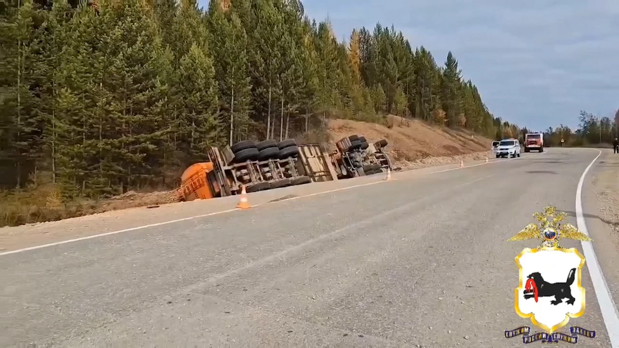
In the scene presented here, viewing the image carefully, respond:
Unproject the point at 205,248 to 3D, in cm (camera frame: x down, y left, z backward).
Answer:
(111, 154, -714)

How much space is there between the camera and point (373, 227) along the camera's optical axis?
8.96 m

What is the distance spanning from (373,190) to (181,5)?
36223mm

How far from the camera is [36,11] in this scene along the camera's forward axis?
26188 mm

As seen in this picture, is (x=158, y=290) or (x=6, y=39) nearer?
(x=158, y=290)

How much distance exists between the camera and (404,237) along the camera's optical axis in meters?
7.97

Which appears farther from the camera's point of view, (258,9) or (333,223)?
(258,9)

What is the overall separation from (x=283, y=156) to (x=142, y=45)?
46.7 ft

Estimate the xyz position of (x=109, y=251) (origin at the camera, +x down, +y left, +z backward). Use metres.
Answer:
(1.13, 2.90, -6.98)

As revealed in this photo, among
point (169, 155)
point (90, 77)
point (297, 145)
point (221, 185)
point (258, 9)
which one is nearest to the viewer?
point (221, 185)

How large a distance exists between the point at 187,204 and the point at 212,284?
8.30m

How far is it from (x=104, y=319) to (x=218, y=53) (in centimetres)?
3379

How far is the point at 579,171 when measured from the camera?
26.6 metres

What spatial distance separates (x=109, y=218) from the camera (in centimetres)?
1046

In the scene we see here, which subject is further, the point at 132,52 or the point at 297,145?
the point at 132,52

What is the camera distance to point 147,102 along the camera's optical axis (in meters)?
29.4

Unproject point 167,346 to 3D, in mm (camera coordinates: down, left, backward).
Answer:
(1330, 1094, -3695)

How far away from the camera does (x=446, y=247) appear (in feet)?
23.7

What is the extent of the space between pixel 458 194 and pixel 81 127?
21470mm

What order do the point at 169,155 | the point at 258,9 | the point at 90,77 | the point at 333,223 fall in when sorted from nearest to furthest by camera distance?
1. the point at 333,223
2. the point at 90,77
3. the point at 169,155
4. the point at 258,9

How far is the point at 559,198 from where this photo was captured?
13.9 meters

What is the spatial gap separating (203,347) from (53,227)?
7005 mm

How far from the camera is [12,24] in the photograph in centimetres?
2308
